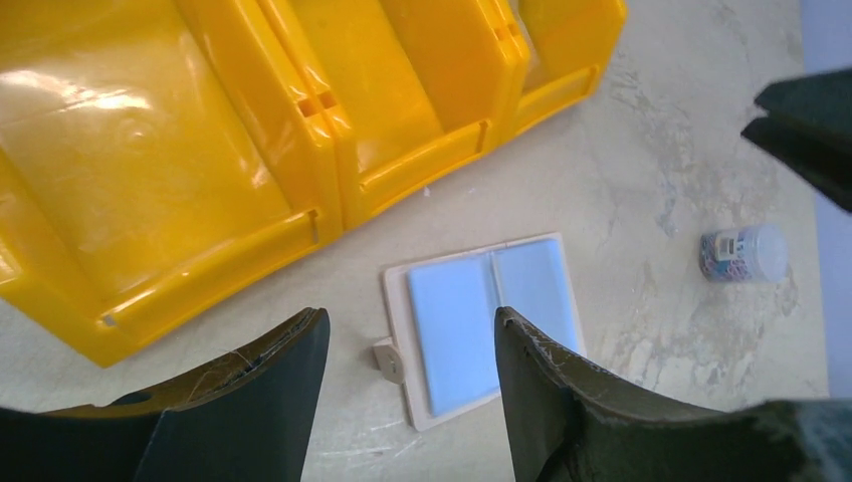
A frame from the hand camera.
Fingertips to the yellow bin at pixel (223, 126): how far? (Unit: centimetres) 16 cm
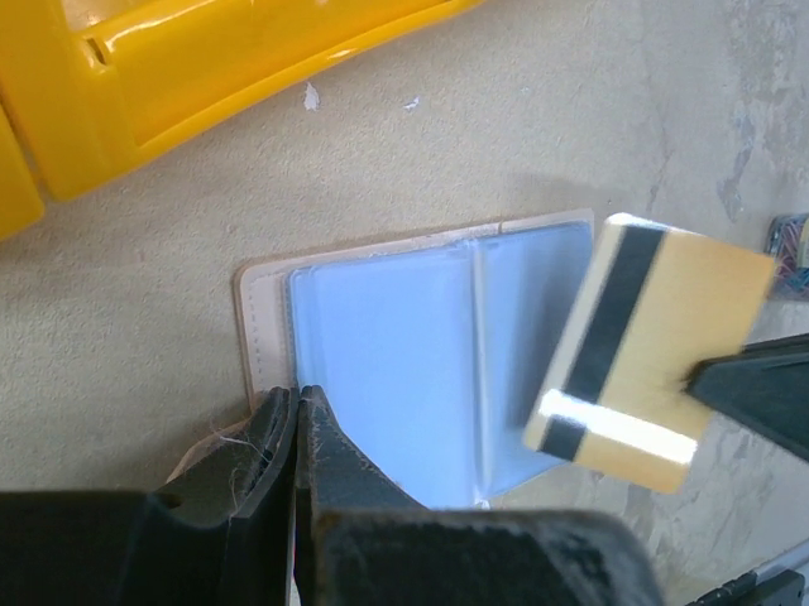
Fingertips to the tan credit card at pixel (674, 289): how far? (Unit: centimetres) 13 cm
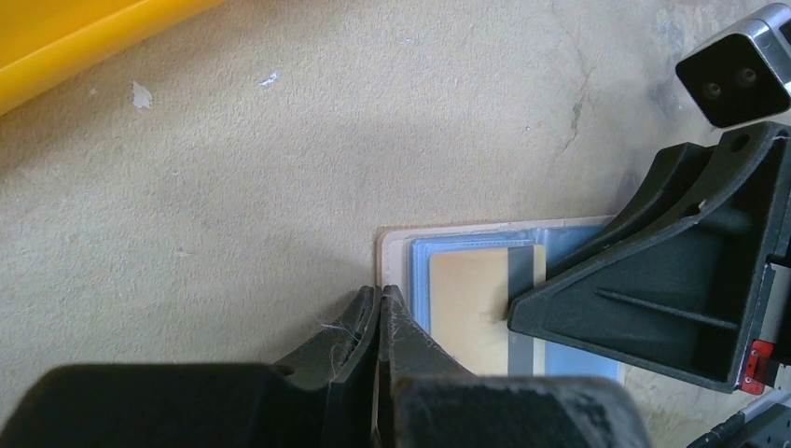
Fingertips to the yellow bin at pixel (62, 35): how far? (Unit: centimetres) 11 cm
